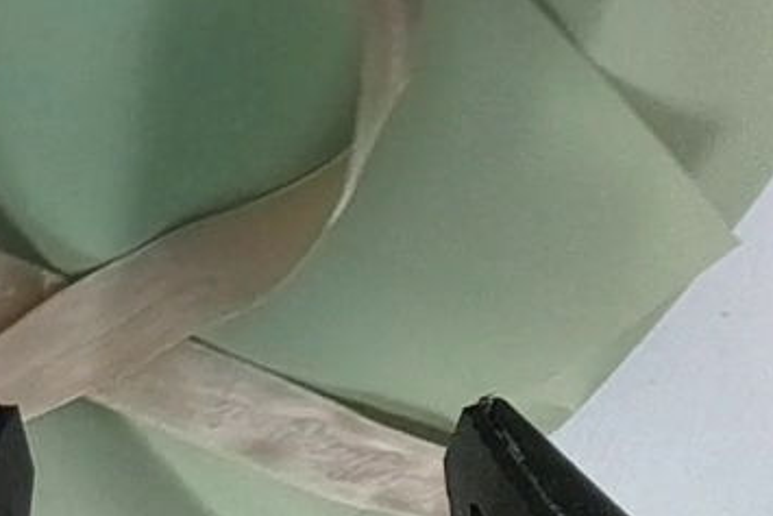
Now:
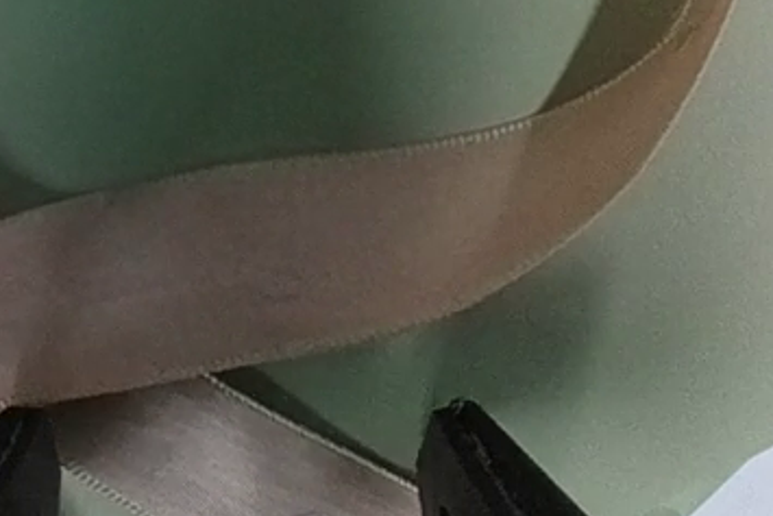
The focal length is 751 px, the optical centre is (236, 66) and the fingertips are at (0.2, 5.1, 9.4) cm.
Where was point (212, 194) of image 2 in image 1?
[171, 247]
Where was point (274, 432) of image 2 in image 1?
[238, 372]
